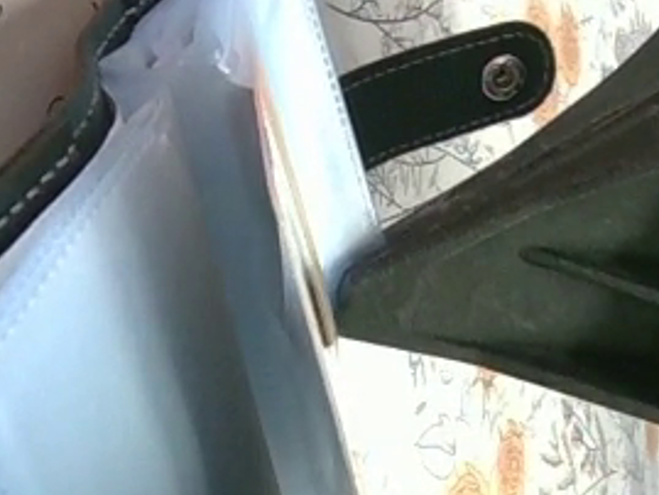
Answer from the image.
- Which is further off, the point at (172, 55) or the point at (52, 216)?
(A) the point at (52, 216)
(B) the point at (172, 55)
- B
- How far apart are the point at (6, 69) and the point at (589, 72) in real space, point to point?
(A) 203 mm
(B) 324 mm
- B
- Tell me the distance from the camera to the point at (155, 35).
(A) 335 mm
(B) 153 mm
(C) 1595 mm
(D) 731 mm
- B
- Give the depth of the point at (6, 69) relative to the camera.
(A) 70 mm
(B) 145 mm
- B
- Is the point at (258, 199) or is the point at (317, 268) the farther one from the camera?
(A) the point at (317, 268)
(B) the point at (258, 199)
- A
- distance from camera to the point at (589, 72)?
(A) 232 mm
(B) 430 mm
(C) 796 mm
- B
